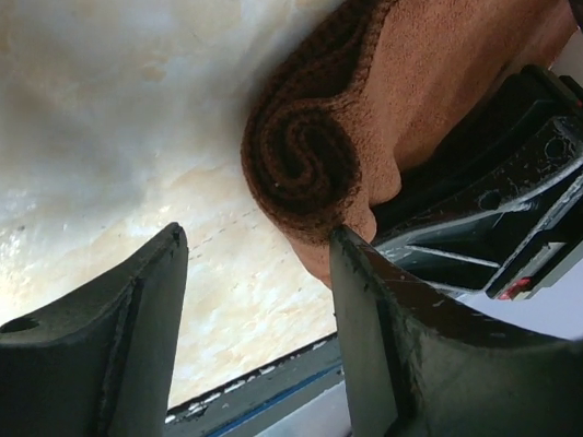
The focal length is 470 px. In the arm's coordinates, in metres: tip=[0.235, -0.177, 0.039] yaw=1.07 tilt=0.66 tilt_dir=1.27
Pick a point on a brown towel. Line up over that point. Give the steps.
Brown towel: pixel (456, 15)
Where the gripper would land: (203, 180)
Gap right in the image ≈ 0.102 m
Gap up in the image ≈ 0.040 m
Image right, in the arm's axes = (cos(yaw), sin(yaw)) = (cos(1.07), sin(1.07)) = (0.480, 0.877)
Image up, in the arm's axes = (-sin(yaw), cos(yaw)) = (-0.877, 0.480)
Move = gap right × image right + gap up × image up = 0.102 × (0.480, 0.877) + 0.040 × (-0.877, 0.480) = (0.014, 0.109) m
Goal = tip + move = (0.235, -0.177) + (0.014, 0.109) = (0.249, -0.068) m
Distance to move = √(0.014² + 0.109²) = 0.110 m
Lined up before the move (within 0.02 m)? 0.110 ≥ 0.02, so no
